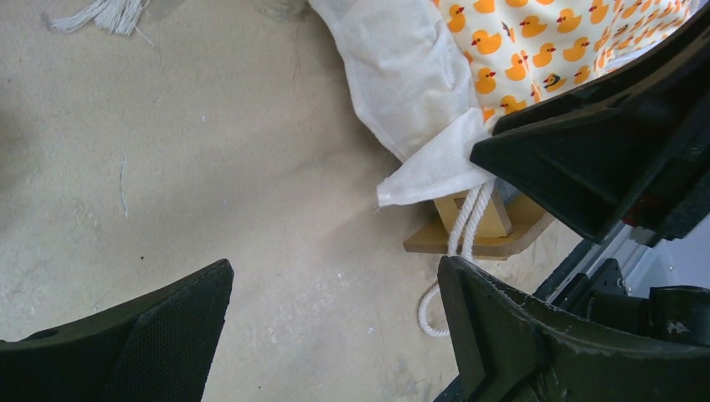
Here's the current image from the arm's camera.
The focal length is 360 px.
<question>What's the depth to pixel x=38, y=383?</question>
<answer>Somewhere near 5.4 cm.</answer>
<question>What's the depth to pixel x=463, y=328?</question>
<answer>Somewhere near 11.8 cm.</answer>
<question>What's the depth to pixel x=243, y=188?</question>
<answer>Somewhere near 24.9 cm.</answer>
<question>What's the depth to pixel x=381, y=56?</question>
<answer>Somewhere near 21.2 cm.</answer>
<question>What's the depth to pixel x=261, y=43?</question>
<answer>Somewhere near 26.4 cm.</answer>
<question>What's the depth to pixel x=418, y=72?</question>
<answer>Somewhere near 21.3 cm.</answer>
